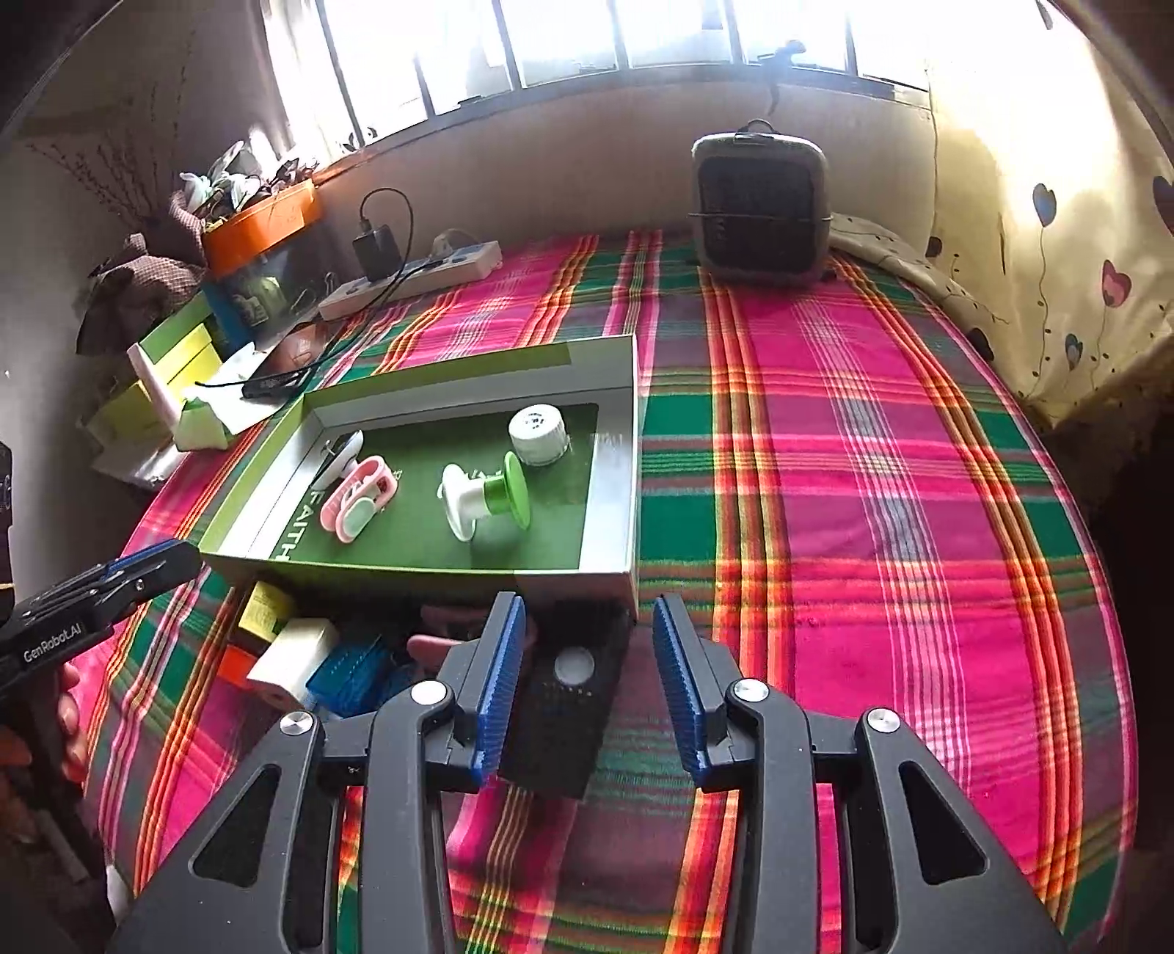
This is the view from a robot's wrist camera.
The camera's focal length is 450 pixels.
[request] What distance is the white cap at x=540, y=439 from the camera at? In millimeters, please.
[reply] Approximately 210 millimeters
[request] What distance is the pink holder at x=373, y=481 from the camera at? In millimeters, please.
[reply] Approximately 215 millimeters
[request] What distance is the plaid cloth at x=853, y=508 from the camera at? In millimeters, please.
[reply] Approximately 173 millimeters
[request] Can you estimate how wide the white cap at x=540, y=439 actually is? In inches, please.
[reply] Approximately 1.0 inches
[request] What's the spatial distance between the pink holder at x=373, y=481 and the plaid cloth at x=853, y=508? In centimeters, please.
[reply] Approximately 23.1 centimeters
